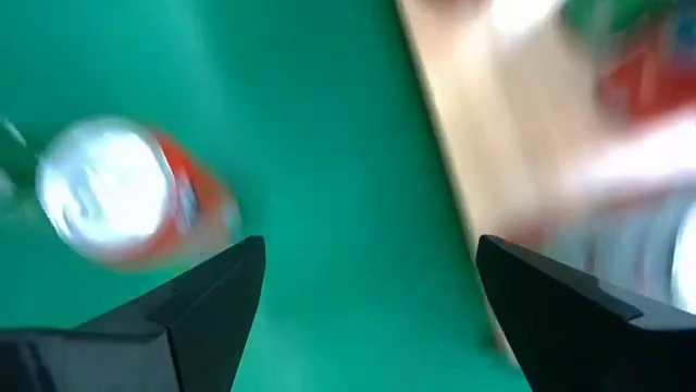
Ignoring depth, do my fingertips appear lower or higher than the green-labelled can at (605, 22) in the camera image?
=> lower
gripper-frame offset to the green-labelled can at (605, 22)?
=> right by 17.2 centimetres / up by 8.2 centimetres / forward by 17.9 centimetres
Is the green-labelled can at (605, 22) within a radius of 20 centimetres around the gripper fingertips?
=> no
